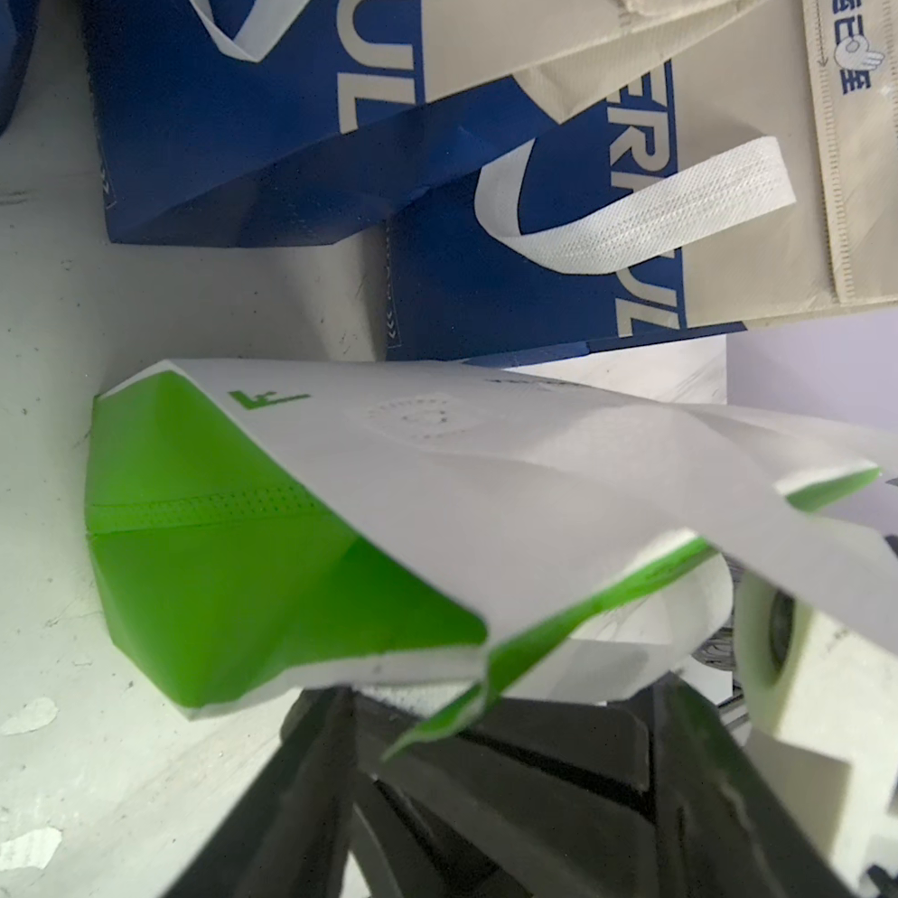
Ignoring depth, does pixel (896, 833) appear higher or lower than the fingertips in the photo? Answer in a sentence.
Pixel (896, 833) is lower in the photo.
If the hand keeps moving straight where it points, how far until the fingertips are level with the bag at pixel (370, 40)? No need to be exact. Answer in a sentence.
In the pointing direction, the distance still to close between the jaws and the bag at pixel (370, 40) is 13 cm.
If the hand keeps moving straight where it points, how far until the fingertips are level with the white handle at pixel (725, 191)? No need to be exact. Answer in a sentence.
In the pointing direction, the distance still to close between the jaws and the white handle at pixel (725, 191) is 17 cm.
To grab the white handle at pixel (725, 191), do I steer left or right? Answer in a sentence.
To bring the tool in line with the white handle at pixel (725, 191), nudge it right.
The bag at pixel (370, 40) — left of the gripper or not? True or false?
true
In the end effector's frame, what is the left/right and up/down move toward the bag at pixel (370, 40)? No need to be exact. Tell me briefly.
Move 4 cm left and 9 cm up.
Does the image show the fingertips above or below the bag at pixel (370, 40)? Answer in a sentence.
The fingertips appear below the bag at pixel (370, 40) in the image.
